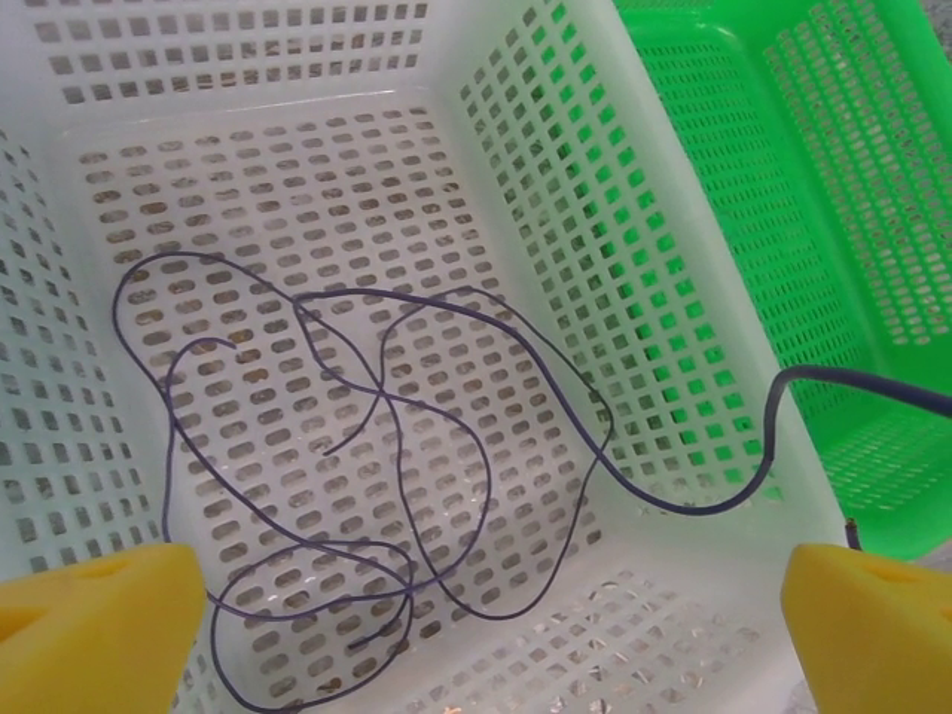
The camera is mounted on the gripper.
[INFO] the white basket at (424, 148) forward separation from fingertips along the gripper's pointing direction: 262 mm
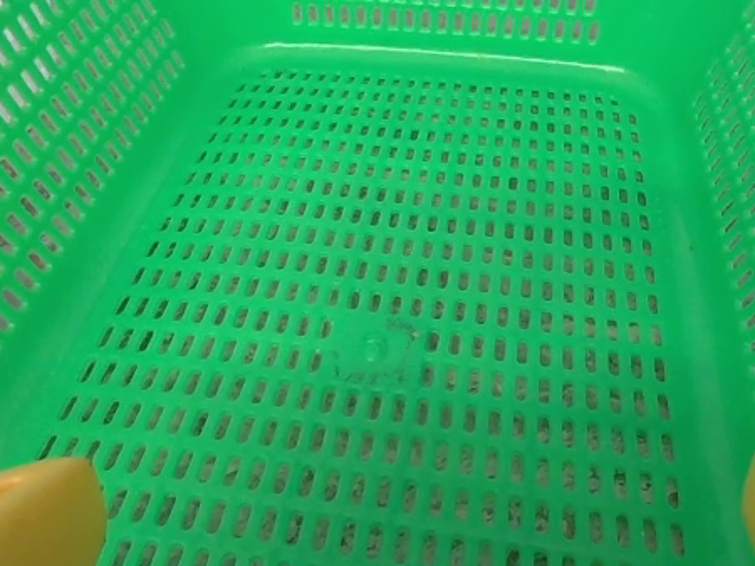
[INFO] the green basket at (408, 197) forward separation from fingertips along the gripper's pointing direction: 150 mm
